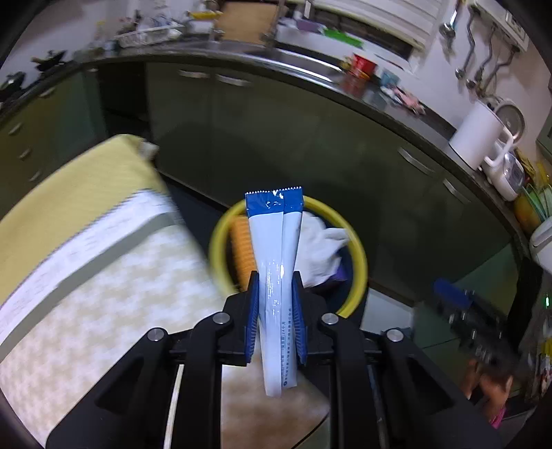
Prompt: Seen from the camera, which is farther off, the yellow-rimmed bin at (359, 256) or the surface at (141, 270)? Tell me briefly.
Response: Looks like the yellow-rimmed bin at (359, 256).

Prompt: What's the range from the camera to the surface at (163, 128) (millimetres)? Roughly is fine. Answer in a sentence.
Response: It's roughly 864 mm from the lens.

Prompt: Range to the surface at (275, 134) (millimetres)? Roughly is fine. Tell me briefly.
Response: Roughly 674 mm from the viewpoint.

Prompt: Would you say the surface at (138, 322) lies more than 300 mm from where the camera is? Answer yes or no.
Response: no

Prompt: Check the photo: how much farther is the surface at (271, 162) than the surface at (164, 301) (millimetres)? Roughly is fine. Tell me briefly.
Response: Roughly 585 mm.

